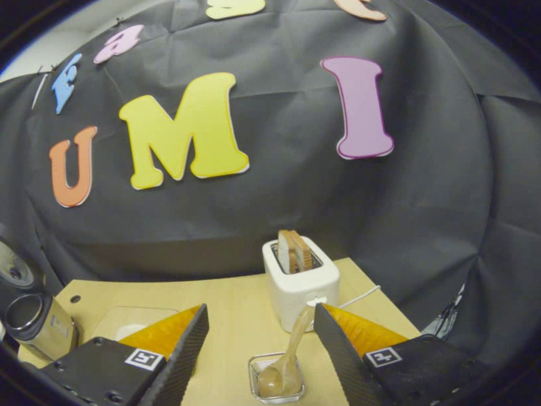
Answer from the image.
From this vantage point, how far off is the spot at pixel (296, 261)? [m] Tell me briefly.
Around 0.413 meters.

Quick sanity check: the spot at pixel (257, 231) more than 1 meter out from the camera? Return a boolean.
false

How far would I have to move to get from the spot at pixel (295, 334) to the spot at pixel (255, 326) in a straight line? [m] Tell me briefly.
0.216 meters or so.

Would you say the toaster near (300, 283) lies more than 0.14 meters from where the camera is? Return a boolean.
true

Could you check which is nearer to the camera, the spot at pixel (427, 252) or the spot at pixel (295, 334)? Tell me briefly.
Should be the spot at pixel (295, 334).

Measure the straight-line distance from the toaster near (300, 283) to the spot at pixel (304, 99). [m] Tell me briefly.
The distance is about 0.446 meters.

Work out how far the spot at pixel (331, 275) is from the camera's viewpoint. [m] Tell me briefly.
It's about 0.342 meters away.

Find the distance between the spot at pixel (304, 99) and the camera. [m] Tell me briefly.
The spot at pixel (304, 99) sits about 0.454 meters away.

